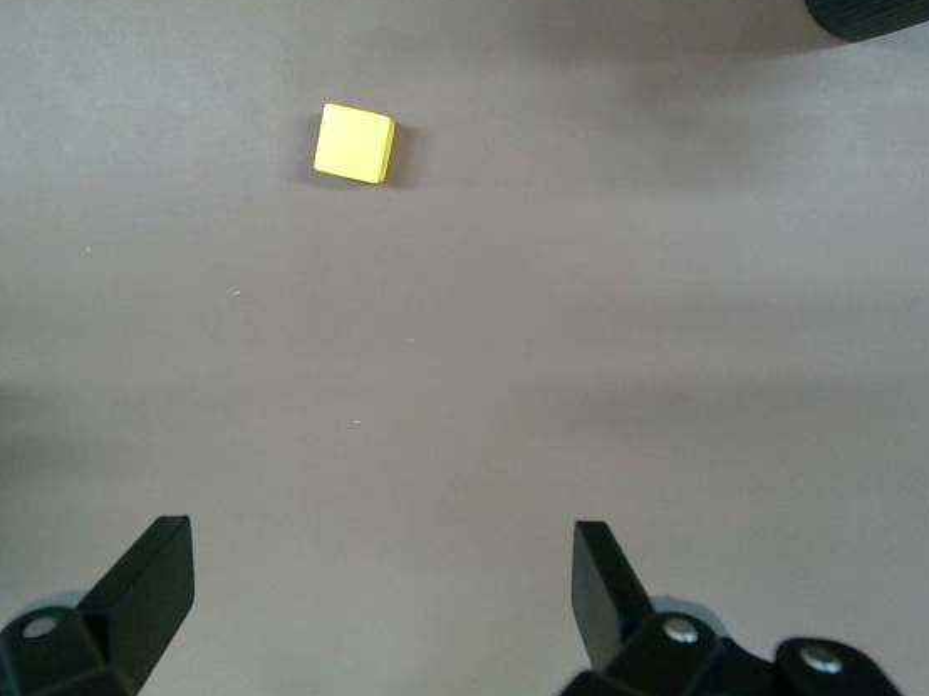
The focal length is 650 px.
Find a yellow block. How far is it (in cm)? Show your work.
Position in the image: (354, 145)
Edge pixels: (317, 137), (392, 152)
Size in pixels = sqrt((392 - 317)^2 + (152 - 137)^2) = 76 px
Physical size: about 5.7 cm
Depth = focal length * physical size / size in pixels = 650 * 5.7 / 76 = 48.8 cm
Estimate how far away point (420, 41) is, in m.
0.51
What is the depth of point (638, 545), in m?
0.60
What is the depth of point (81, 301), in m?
0.56
